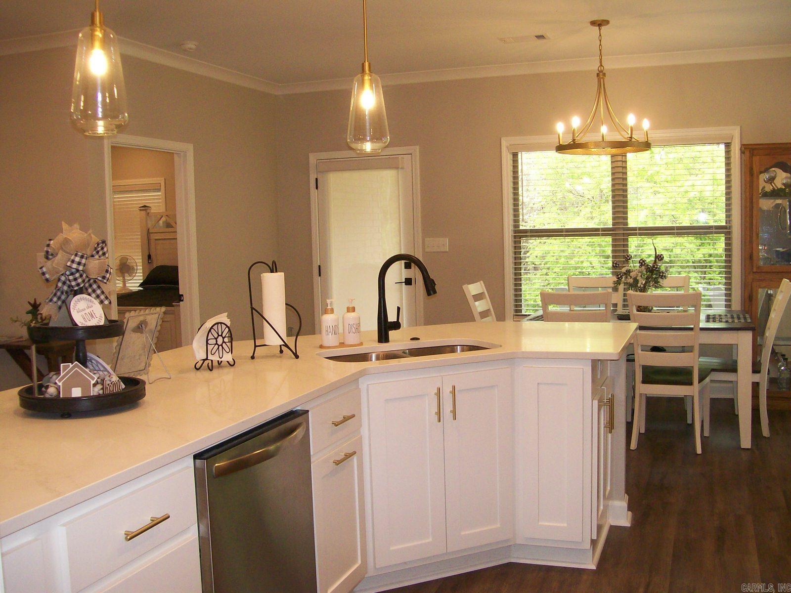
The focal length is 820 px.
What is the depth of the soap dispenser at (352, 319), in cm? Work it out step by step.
Opposite edges: (350, 298), (352, 345)
Real span ≈ 20.3 cm
Span in pixels = √((352 - 350)² + (345 - 298)²) = 47 px
Distance = focal length · real span / span in pixels = 820 · 20.3 / 47 = 354.2 cm
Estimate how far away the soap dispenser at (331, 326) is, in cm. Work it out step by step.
Opposite edges: (329, 299), (330, 346)
Real span ≈ 20.1 cm
Span in pixels = √((330 - 329)² + (346 - 299)²) = 47 px
Distance = focal length · real span / span in pixels = 820 · 20.1 / 47 = 350.7 cm
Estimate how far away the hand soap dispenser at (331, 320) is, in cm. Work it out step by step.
Opposite edges: (329, 299), (329, 347)
Real span ≈ 20.3 cm
Span in pixels = 347 - 299 = 48 px
Distance = focal length · real span / span in pixels = 820 · 20.3 / 48 = 346.8 cm
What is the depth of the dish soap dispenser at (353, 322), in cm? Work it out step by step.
Opposite edges: (350, 298), (353, 345)
Real span ≈ 20.4 cm
Span in pixels = √((353 - 350)² + (345 - 298)²) = 47 px
Distance = focal length · real span / span in pixels = 820 · 20.4 / 47 = 355.9 cm
